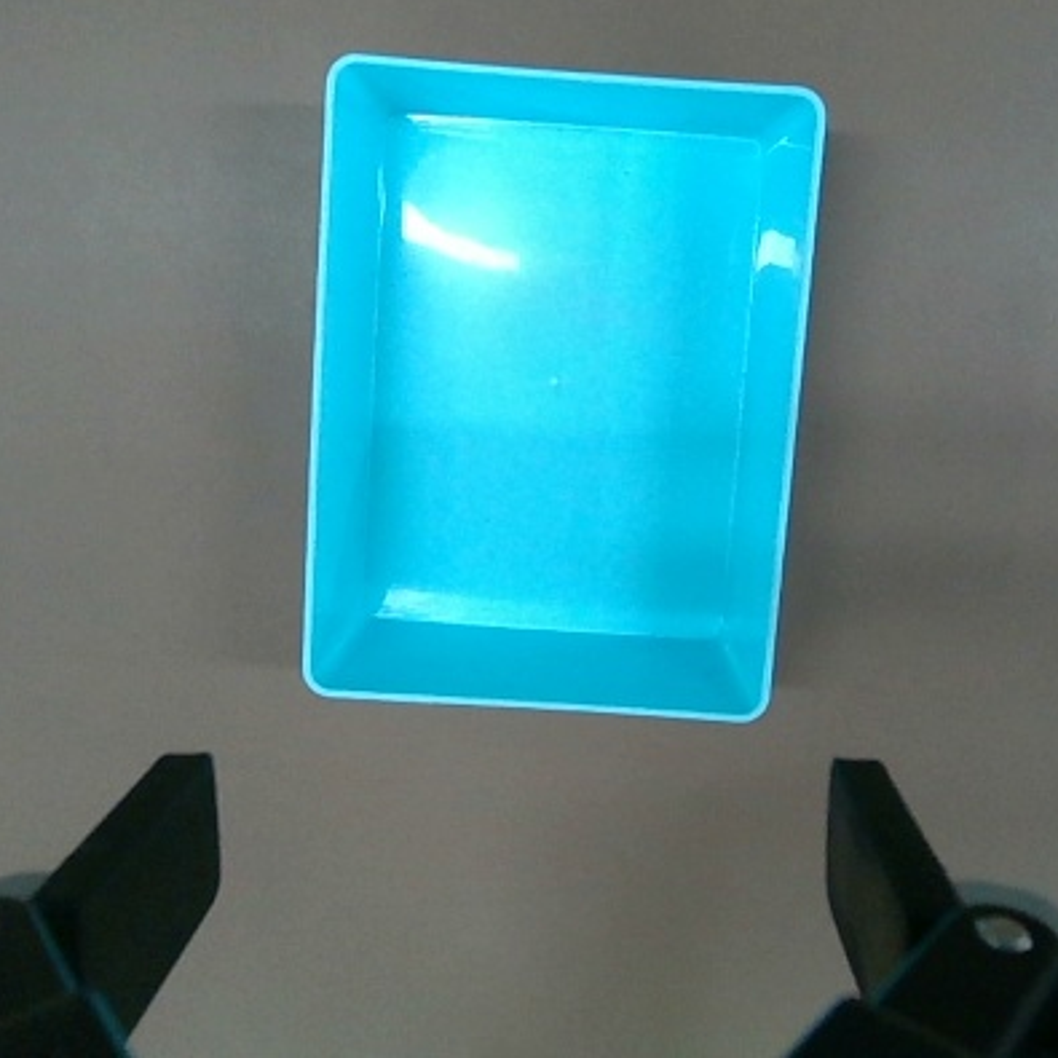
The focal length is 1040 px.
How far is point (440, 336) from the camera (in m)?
0.611
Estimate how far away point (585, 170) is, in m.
0.601
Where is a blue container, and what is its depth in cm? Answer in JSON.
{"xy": [563, 287], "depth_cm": 60.9}
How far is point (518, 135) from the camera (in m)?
0.597
